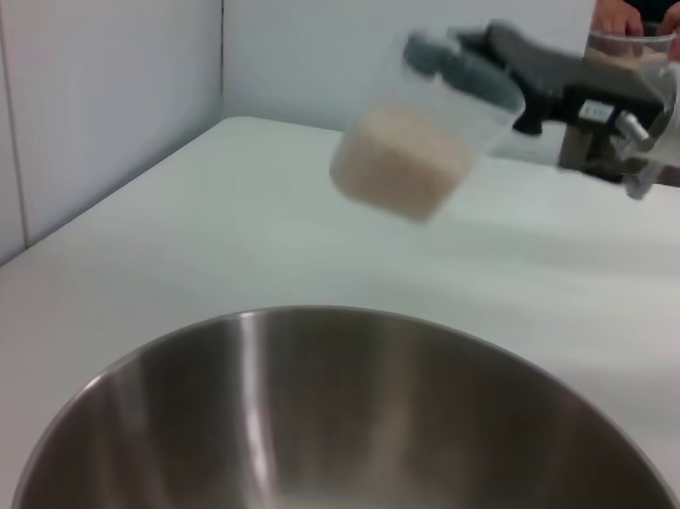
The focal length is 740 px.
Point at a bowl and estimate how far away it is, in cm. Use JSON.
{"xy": [288, 415], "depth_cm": 35.2}
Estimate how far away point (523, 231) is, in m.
0.64
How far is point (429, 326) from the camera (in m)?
0.34
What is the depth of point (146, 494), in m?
0.31
